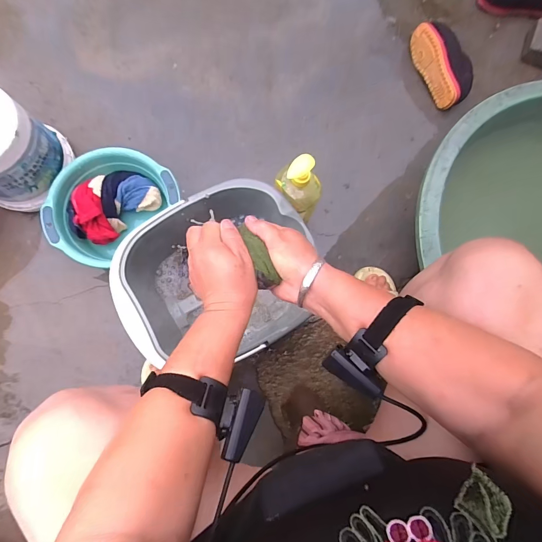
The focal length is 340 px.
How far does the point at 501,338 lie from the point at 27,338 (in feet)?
2.89

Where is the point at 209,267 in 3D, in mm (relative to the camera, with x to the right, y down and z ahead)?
(-69, -3, 375)

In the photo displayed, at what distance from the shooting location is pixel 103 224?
743 millimetres

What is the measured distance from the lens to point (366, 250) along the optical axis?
83.4 cm

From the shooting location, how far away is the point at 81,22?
88.8 centimetres

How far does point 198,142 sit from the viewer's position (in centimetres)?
85.6

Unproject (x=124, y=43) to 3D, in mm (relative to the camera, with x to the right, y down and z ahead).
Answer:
(-386, -596, 880)

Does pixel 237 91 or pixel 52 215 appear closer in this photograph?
pixel 52 215

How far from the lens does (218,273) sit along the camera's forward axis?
36.9 cm

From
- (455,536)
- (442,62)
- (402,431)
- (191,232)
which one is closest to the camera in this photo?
(455,536)

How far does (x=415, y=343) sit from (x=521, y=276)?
0.13 m

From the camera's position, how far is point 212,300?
0.38 metres

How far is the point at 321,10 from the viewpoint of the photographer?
0.91 m

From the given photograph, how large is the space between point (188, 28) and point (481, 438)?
106.9 centimetres

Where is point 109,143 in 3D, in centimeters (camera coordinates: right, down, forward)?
(-40.8, -32.4, 85.1)

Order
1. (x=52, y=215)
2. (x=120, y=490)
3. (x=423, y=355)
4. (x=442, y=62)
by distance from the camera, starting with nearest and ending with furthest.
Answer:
(x=120, y=490) < (x=423, y=355) < (x=52, y=215) < (x=442, y=62)

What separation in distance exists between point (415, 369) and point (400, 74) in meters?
0.86

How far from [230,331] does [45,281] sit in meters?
0.72

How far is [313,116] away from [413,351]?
722 millimetres

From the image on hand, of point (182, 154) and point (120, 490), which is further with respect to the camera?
point (182, 154)

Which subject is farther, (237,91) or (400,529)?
(237,91)

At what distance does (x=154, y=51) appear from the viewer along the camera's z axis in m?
0.88

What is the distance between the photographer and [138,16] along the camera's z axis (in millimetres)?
890
